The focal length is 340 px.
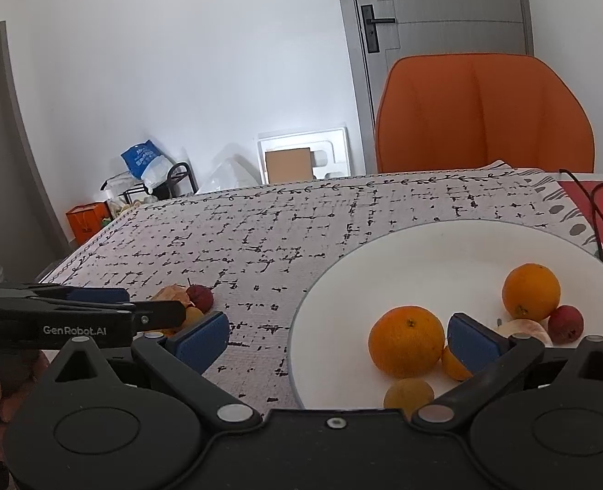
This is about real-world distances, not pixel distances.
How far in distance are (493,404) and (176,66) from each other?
1992 mm

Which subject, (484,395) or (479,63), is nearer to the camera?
(484,395)

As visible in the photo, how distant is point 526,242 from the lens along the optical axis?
20.7cm

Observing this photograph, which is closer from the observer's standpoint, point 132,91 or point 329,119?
point 329,119

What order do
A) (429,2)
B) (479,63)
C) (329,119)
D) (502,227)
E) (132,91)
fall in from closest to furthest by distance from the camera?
(502,227) → (479,63) → (429,2) → (329,119) → (132,91)

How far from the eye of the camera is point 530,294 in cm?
16.8

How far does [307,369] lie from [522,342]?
0.11m

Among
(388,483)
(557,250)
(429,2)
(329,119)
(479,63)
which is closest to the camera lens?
(388,483)

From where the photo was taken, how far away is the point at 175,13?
144.6 cm

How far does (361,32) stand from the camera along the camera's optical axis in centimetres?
131.9

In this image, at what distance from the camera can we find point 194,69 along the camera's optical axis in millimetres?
1603

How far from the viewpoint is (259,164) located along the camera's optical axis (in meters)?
1.74

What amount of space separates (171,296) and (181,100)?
1796 mm

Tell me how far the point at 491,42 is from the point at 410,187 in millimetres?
1354

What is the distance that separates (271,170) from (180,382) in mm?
1730

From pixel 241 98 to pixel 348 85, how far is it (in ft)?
1.83

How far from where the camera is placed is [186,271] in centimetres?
33.1

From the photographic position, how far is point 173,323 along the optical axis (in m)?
0.21

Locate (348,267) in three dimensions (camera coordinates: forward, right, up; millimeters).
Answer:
(231, 31, -15)

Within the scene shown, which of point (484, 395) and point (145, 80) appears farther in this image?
point (145, 80)

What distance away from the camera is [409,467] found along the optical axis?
43 mm

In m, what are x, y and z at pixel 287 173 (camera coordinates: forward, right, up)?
(1.727, -0.077, 0.363)

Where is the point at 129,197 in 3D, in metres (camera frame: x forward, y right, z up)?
(2.019, -1.125, 0.295)
